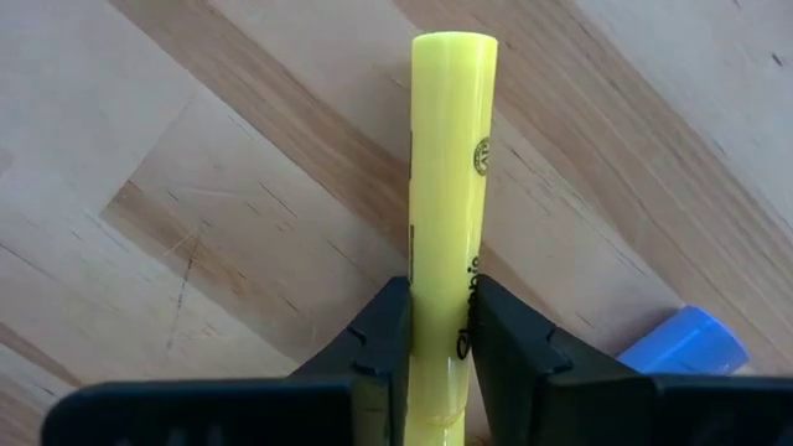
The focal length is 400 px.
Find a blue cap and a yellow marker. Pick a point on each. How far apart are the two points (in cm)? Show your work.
Blue cap: at (690, 345), depth ≈ 9.6 cm
Yellow marker: at (452, 149), depth ≈ 7.8 cm
Gap in the image plane ≈ 7.4 cm
Depth gap = 9.6 - 7.8 = 1.8 cm
Distance = √(gap in the image plane² + depth gap²) = √(7.4² + 1.8²) = 7.6 cm
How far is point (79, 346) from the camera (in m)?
0.101
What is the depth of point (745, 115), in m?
0.095
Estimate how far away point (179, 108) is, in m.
0.088
